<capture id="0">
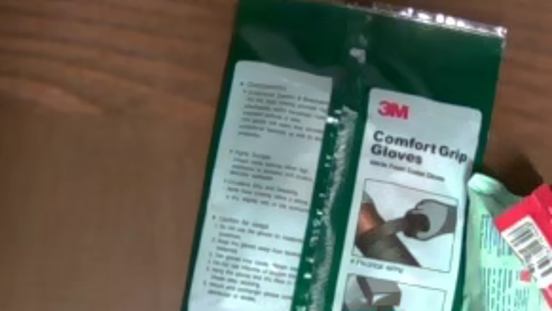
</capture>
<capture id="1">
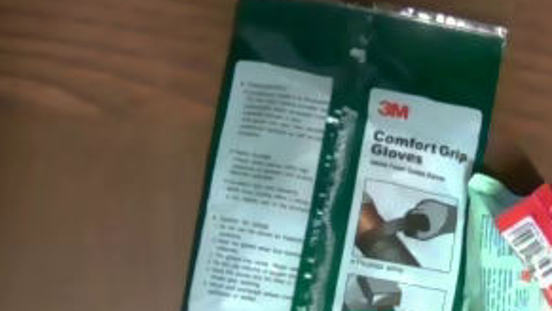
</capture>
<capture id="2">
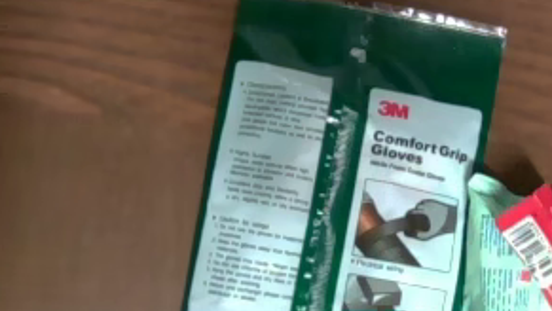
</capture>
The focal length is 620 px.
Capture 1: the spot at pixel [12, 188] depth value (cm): 31.7
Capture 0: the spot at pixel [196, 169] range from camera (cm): 31.8
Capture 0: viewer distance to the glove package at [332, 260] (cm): 29.5
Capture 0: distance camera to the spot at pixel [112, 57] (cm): 32.9
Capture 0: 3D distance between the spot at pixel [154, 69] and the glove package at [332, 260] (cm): 13.3
